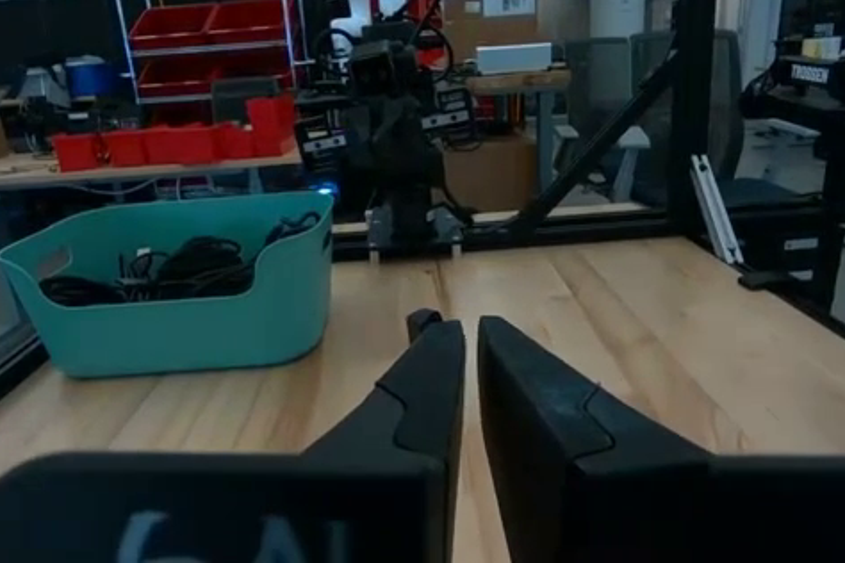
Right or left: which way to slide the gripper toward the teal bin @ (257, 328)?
Left

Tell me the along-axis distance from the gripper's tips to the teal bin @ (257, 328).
341 millimetres

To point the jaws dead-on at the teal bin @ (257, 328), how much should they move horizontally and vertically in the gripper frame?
Left by 156 millimetres and down by 176 millimetres

